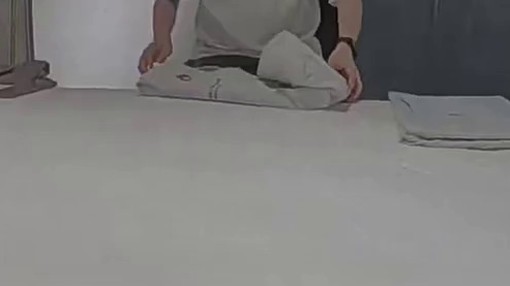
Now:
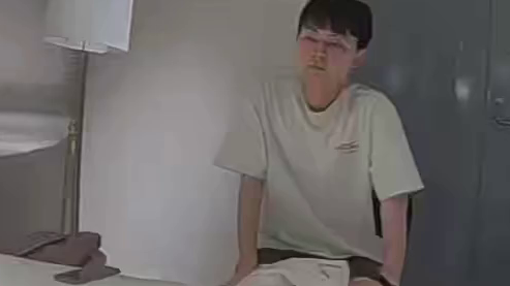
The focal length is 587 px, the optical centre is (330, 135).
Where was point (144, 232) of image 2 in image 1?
[98, 65]
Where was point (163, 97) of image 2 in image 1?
out of view
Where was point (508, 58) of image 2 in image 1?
out of view
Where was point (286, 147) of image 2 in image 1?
out of view
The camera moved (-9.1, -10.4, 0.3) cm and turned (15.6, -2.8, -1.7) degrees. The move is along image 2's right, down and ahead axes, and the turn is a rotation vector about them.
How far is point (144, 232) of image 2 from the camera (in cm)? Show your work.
Match in image 1: (98, 65)
Lens distortion: too large to triangulate
Estimated depth ≈ 285.0 cm
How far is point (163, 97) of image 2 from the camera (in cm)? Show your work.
Match in image 1: out of view, so can't triangulate
Estimated depth ≈ 285.1 cm
